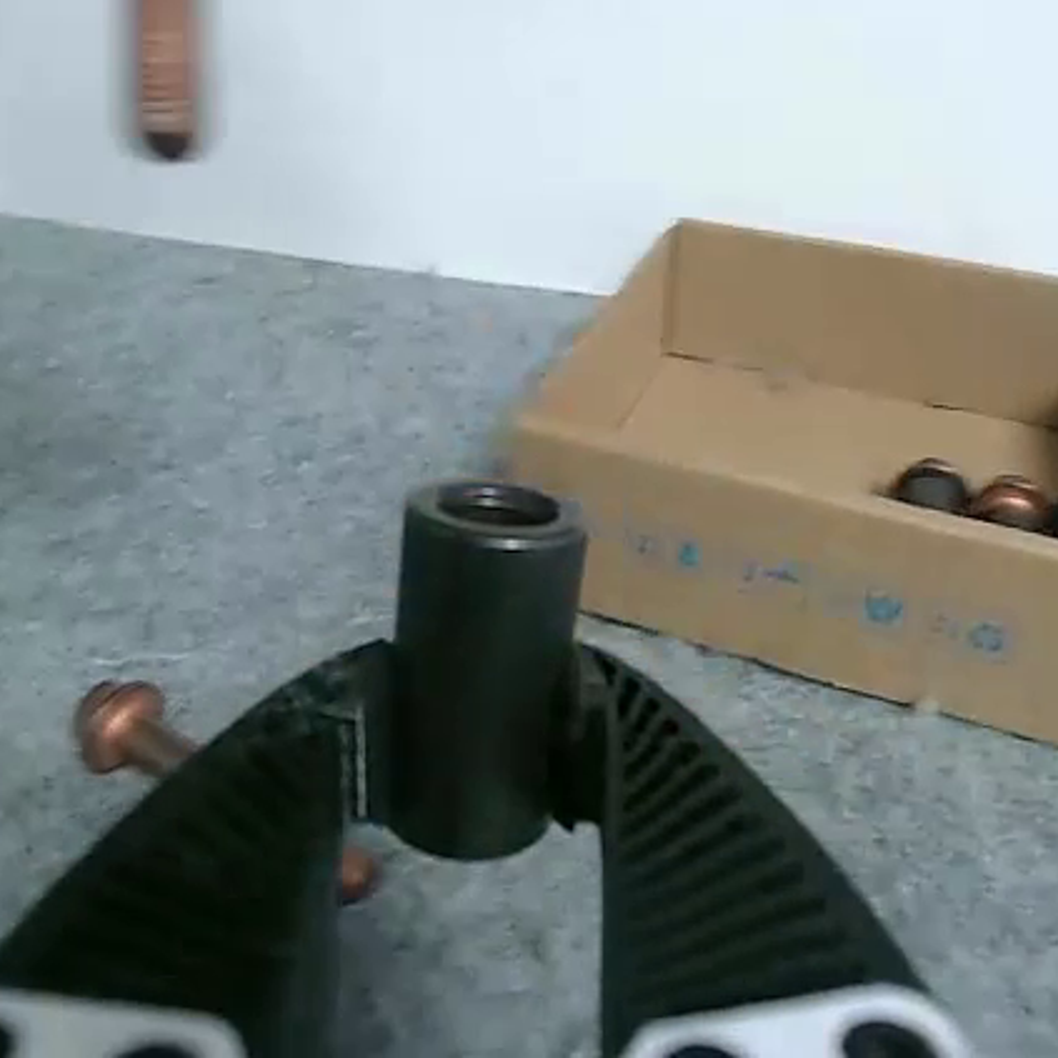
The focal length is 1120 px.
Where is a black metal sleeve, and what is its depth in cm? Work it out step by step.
Pixel: (486, 609)
Edges: (445, 855), (506, 482)
Apparent span = √((506 - 445)² + (855 - 482)²) = 378 px
Physical span ≈ 3.9 cm
Depth = focal length × physical span / apparent span = 1120 × 3.9 / 378 = 11.6 cm
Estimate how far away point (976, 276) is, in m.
0.359
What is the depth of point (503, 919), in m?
0.215
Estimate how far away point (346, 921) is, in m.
0.214
